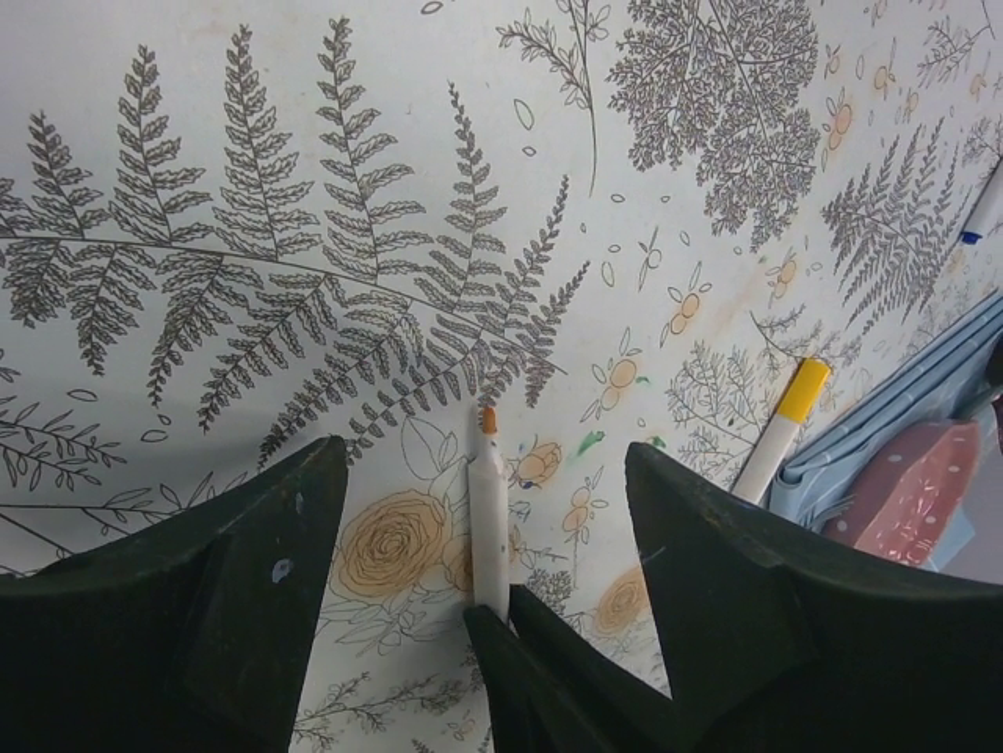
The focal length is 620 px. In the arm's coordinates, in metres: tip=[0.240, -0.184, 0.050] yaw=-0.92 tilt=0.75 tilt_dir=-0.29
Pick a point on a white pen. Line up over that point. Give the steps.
White pen: pixel (486, 474)
Going straight down, the gripper lands at: (415, 405)
Error right in the picture ~ 0.022 m
Error up in the picture ~ -0.031 m
Picture right, in the arm's axes = (cos(yaw), sin(yaw)) = (cos(-0.92), sin(-0.92)) = (0.606, -0.796)
Picture up, in the arm's axes = (-sin(yaw), cos(yaw)) = (0.796, 0.606)
Move = error right * picture right + error up * picture up = 0.022 * (0.606, -0.796) + (-0.031) * (0.796, 0.606) = (-0.011, -0.036) m
New position = tip + move = (0.240, -0.184) + (-0.011, -0.036) = (0.229, -0.220) m
Length of the move = sqrt((-0.011)**2 + (-0.036)**2) = 0.038 m
Lined up to begin with (within 0.02 m)? 0.038 >= 0.02, so no
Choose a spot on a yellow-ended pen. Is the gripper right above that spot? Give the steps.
Yellow-ended pen: pixel (803, 392)
Going straight down, the gripper lands at: (415, 405)
Error right in the picture ~ 0.200 m
Error up in the picture ~ -0.052 m (as if seen from straight overhead; perspective puts the point's pixel above the landing spot)
Picture right, in the arm's axes = (cos(yaw), sin(yaw)) = (cos(-0.92), sin(-0.92)) = (0.606, -0.796)
Picture up, in the arm's axes = (-sin(yaw), cos(yaw)) = (0.796, 0.606)
Move = error right * picture right + error up * picture up = 0.200 * (0.606, -0.796) + (-0.052) * (0.796, 0.606) = (0.080, -0.191) m
New position = tip + move = (0.240, -0.184) + (0.080, -0.191) = (0.320, -0.375) m
Length of the move = sqrt(0.080**2 + (-0.191)**2) = 0.207 m
Lined up (within 0.02 m)? 0.207 >= 0.02, so no
